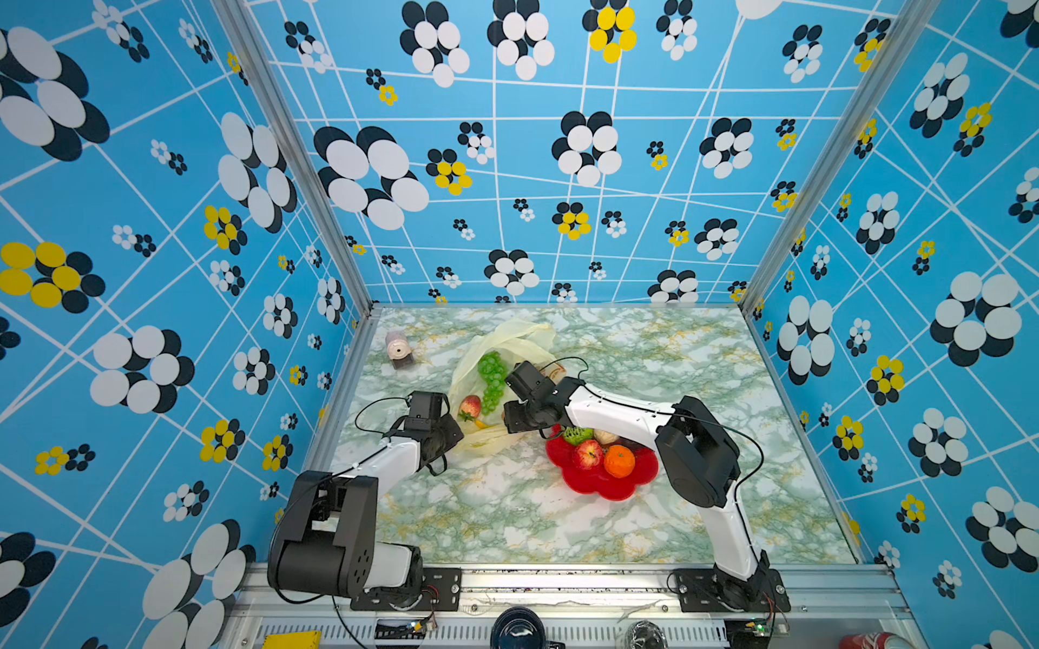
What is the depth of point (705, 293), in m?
1.243
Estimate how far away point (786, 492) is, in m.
0.870
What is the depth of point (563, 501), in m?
0.860
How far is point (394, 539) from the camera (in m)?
0.813
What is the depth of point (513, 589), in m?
0.763
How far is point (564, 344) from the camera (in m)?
1.138
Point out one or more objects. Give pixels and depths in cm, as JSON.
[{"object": "small pink roll object", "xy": [398, 345], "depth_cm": 102.2}]
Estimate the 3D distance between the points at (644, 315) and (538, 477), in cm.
59.4
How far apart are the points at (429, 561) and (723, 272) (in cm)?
108.0
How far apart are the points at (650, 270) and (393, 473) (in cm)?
91.1
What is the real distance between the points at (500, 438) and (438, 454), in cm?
13.8
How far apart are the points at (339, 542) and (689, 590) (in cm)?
64.3
